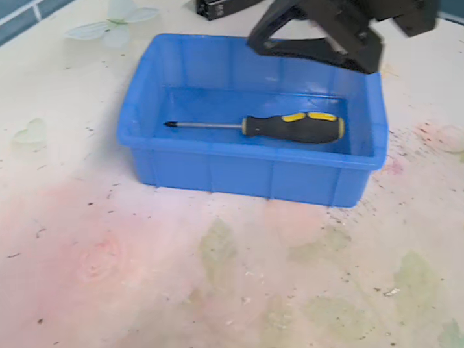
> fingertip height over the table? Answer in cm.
I'd estimate 20.2cm.
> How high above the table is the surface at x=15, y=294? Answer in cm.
It's 0.0cm up.
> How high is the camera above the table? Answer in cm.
It's 30.4cm up.
